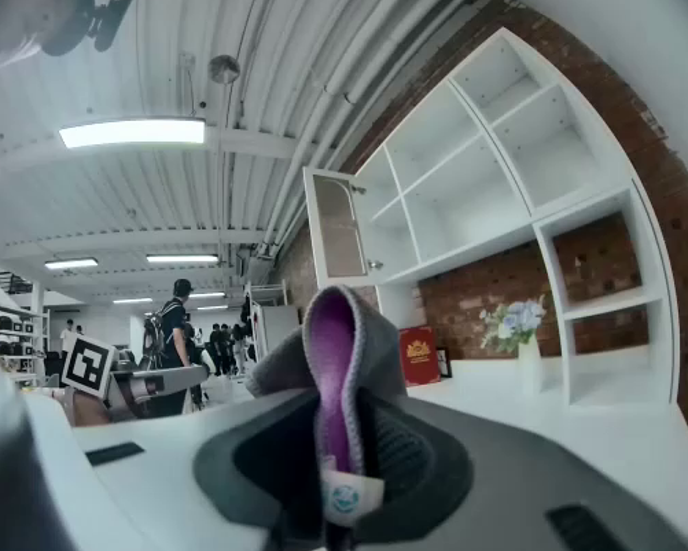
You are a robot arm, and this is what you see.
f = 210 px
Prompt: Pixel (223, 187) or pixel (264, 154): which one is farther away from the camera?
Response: Looks like pixel (223, 187).

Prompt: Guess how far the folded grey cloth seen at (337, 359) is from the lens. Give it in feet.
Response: Close to 0.3 feet.

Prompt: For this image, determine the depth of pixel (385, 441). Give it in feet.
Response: That's 0.2 feet.

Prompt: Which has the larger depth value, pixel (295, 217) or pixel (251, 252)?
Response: My answer is pixel (251, 252).

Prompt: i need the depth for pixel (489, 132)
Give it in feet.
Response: Close to 1.6 feet.

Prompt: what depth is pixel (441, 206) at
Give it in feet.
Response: It's roughly 3.1 feet from the lens.

